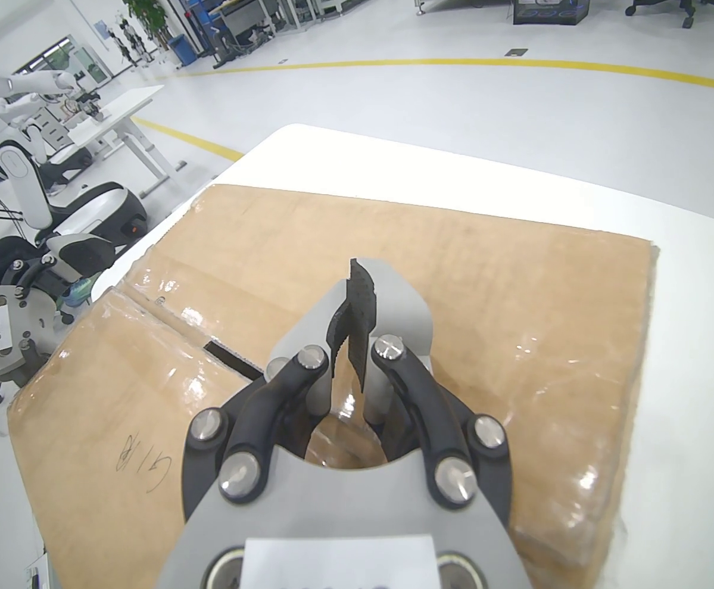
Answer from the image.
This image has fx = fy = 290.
- Which has the lower depth value, the spot at x=72, y=225 or the spot at x=171, y=47?
[A] the spot at x=72, y=225
[B] the spot at x=171, y=47
- A
- The spot at x=493, y=0 or the spot at x=165, y=34: which one is nearer the camera?
[A] the spot at x=493, y=0
[B] the spot at x=165, y=34
- A
- Checking: how far is the spot at x=191, y=112 from my camera right now?
[A] 1.7m
[B] 3.1m
- B
- Which one is closer up, the spot at x=148, y=217 or the spot at x=613, y=203?
[A] the spot at x=148, y=217
[B] the spot at x=613, y=203
- B
- How far is the spot at x=165, y=34 to the spot at x=493, y=0?
[A] 5.4m
[B] 3.1m
- A
- Estimate the true distance between the spot at x=148, y=217 and the spot at x=72, y=225.
[A] 0.5m
[B] 1.1m
[C] 2.3m
[D] 5.0m
- A
